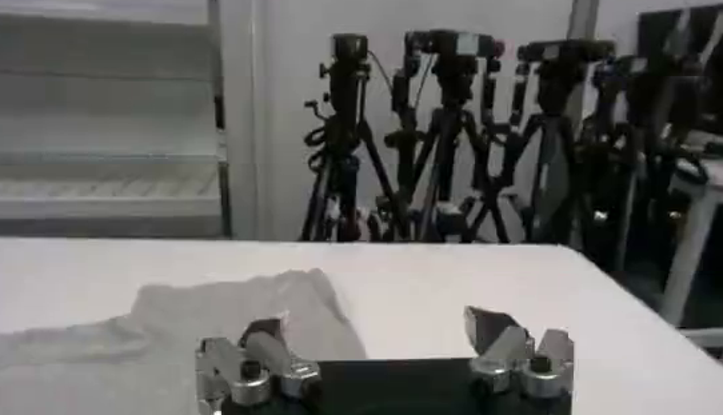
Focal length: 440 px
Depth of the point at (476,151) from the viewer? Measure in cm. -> 118
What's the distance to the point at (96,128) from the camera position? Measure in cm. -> 120
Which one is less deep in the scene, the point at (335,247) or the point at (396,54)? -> point at (335,247)
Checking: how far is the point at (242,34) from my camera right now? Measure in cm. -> 128
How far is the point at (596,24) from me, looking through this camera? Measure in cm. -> 153
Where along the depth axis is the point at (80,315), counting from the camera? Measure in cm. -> 38
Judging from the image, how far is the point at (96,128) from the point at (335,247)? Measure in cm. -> 98
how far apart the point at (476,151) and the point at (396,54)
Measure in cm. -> 49
